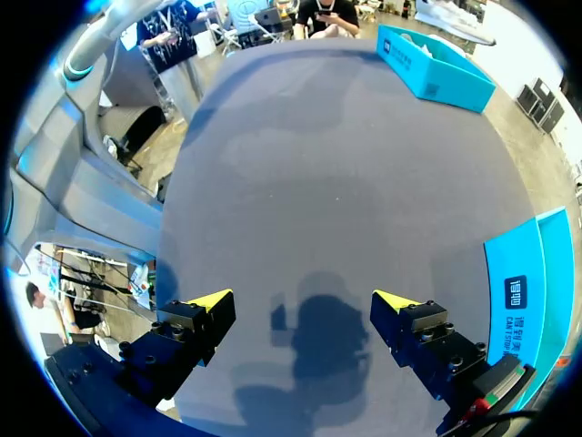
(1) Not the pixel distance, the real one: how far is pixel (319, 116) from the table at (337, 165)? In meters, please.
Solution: about 0.142 m
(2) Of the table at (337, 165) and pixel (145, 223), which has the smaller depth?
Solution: the table at (337, 165)
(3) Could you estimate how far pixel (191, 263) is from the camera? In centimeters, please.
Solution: about 29.2 cm
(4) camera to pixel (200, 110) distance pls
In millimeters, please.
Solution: about 443 mm
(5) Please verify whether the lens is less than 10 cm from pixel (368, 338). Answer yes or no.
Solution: no
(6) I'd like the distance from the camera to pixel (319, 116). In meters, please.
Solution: about 0.370 m
